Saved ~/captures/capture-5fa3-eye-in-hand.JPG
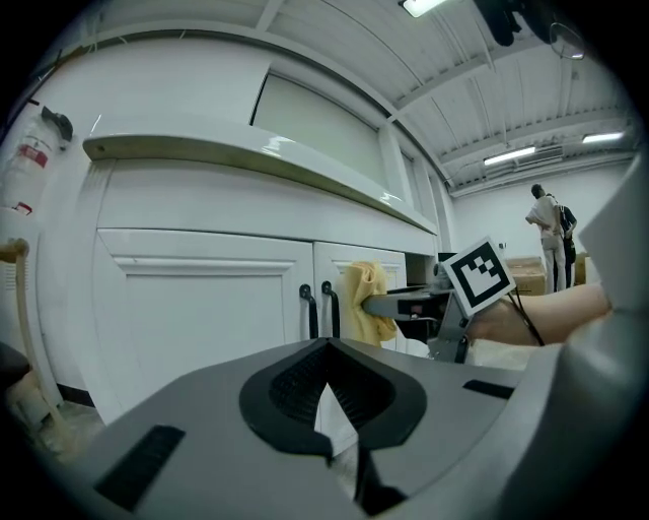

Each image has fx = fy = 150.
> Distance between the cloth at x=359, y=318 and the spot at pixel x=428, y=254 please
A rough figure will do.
approximately 48 centimetres
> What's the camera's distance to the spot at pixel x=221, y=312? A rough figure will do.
approximately 15 centimetres
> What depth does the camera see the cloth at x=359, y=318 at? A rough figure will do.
approximately 22 centimetres
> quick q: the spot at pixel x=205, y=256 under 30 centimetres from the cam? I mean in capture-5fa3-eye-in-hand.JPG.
yes
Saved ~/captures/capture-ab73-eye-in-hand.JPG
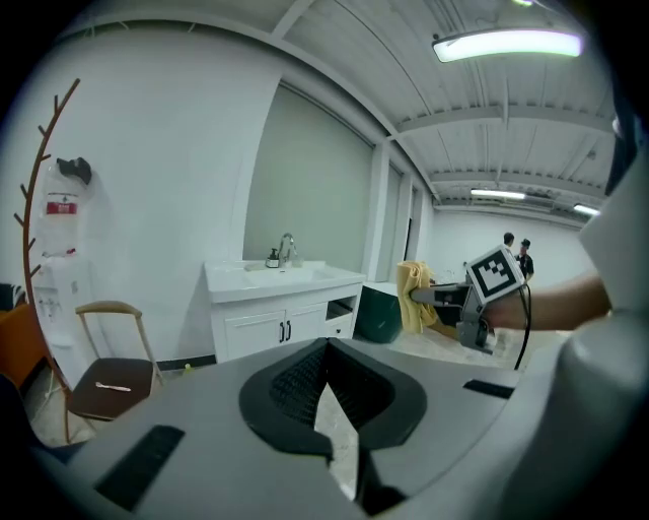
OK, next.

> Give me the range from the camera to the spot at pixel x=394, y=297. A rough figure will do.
approximately 123 centimetres
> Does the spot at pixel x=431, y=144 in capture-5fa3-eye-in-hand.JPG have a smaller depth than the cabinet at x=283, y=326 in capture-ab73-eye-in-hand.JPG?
no
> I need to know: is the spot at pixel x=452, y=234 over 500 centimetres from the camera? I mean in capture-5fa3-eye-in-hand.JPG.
no
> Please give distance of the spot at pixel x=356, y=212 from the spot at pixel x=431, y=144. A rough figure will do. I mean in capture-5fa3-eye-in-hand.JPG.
approximately 359 centimetres
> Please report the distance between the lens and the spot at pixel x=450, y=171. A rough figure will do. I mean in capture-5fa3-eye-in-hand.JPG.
approximately 282 centimetres
